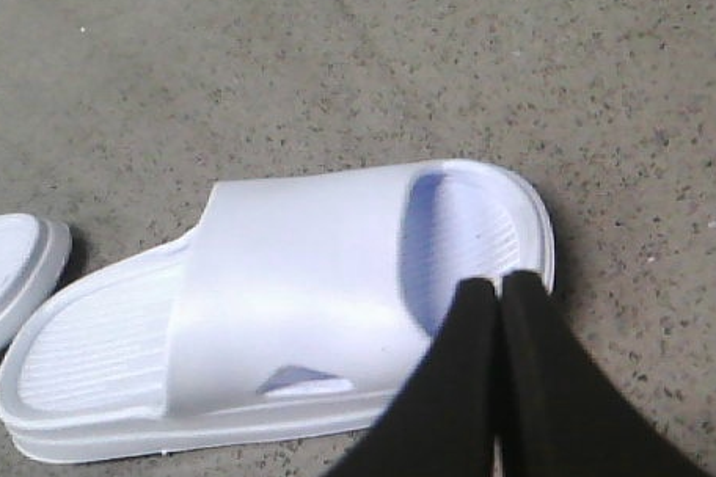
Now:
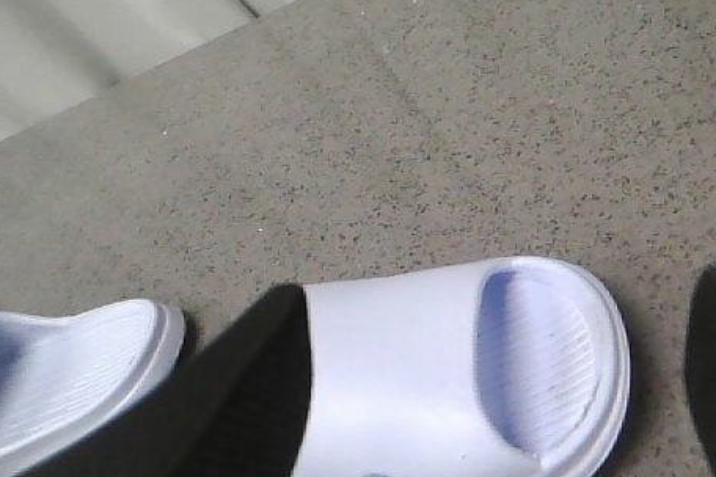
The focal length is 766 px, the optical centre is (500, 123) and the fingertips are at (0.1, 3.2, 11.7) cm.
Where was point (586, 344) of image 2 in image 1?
[512, 244]
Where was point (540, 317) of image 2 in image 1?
[468, 219]
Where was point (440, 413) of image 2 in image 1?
[362, 308]
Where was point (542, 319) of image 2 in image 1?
[470, 220]
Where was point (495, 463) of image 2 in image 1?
[416, 355]
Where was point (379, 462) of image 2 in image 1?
[296, 353]
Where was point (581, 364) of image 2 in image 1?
[506, 264]
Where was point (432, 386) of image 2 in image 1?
[354, 282]
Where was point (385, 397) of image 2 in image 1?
[305, 291]
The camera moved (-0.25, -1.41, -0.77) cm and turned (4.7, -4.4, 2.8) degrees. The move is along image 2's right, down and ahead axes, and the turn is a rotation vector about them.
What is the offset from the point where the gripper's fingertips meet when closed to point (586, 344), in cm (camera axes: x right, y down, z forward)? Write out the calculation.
In image 1: (512, 244)
Lens distortion: small
With the camera's turn undone = (512, 244) rotated by (-4.7, 4.4, -2.8) degrees = (579, 308)
Parallax in y = 308 - 344 = -36 px
Pixels from centre = 308 - 123 = 185 px
Depth = (focal length * move down - pixels from centre * move ahead) / parallax = (766 * (-1.41) - 185 * (-0.77)) / (-36) = (-1080.06 - (-142.45)) / (-36) = -937.61 / (-36) = 26.0 cm
Right of the camera = (x - centre x) * depth / focal length = (586 - 500) * 26.0 / 766 = 2.9 cm
Down from the camera = (y - centre y) * depth / focal length = (344 - 123) * 26.0 / 766 = 7.5 cm
Offset = (right, down, depth) - fingertips = (2.9, 7.5, 26.0) - (0.1, 3.2, 11.7) = (2.8, 4.3, 14.3) cm
Would the fingertips close on that exact spot? no
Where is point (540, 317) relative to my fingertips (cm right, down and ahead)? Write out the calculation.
In image 1: (468, 219)
Lens distortion: small
With the camera's turn undone = (468, 219) rotated by (-4.7, 4.4, -2.8) degrees = (533, 284)
Parallax in y = 284 - 317 = -33 px
Pixels from centre = 284 - 123 = 161 px
Depth = (focal length * move down - pixels from centre * move ahead) / parallax = (766 * (-1.41) - 161 * (-0.77)) / (-33) = (-1080.06 - (-123.97)) / (-33) = -956.09 / (-33) = 29.0 cm
Right of the camera = (x - centre x) * depth / focal length = (540 - 500) * 29.0 / 766 = 1.5 cm
Down from the camera = (y - centre y) * depth / focal length = (317 - 123) * 29.0 / 766 = 7.3 cm
Offset = (right, down, depth) - fingertips = (1.5, 7.3, 29.0) - (0.1, 3.2, 11.7) = (1.4, 4.1, 17.3) cm
Would the fingertips close on that exact spot? no
